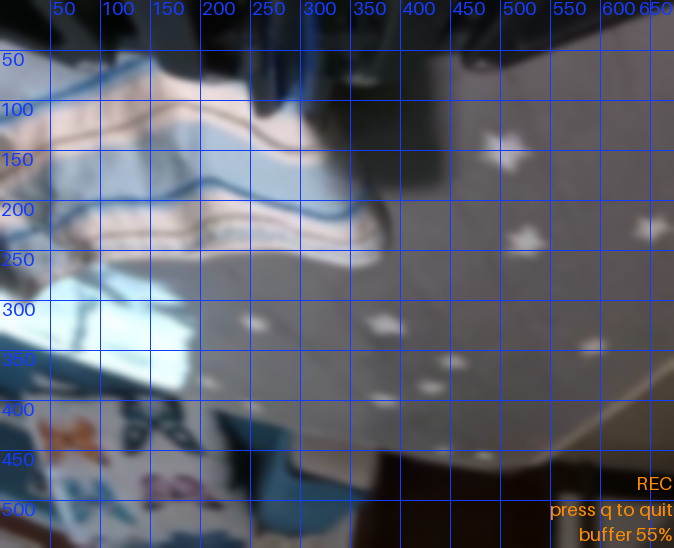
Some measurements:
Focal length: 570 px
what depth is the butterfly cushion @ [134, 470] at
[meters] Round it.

1.4

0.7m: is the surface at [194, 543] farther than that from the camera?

Yes.

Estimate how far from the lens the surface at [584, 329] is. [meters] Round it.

0.4

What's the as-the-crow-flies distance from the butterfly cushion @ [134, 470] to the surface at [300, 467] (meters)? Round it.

0.5

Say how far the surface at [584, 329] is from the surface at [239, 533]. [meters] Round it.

1.4

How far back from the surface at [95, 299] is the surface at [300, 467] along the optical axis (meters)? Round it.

0.7

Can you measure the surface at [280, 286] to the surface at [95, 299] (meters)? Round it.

0.2

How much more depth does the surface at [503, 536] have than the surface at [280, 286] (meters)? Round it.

1.8

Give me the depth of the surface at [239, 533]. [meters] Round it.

1.5

